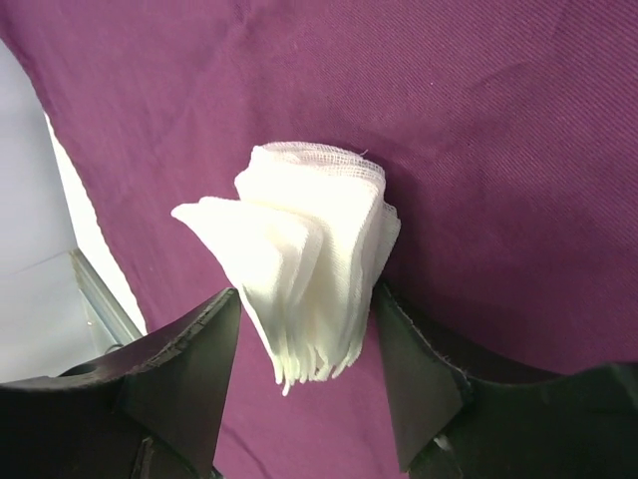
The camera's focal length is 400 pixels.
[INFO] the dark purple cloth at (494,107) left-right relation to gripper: Right.
